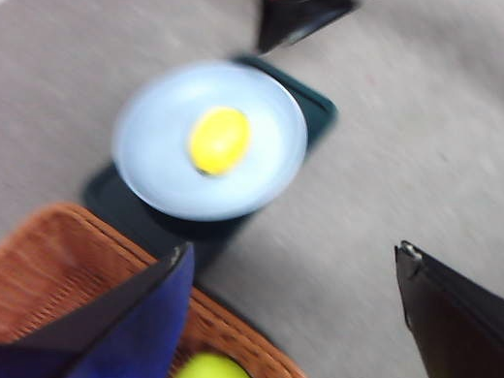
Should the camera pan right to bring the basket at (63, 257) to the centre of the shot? no
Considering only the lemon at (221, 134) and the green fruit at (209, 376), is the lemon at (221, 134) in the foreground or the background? the background
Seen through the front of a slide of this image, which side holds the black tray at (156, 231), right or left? left
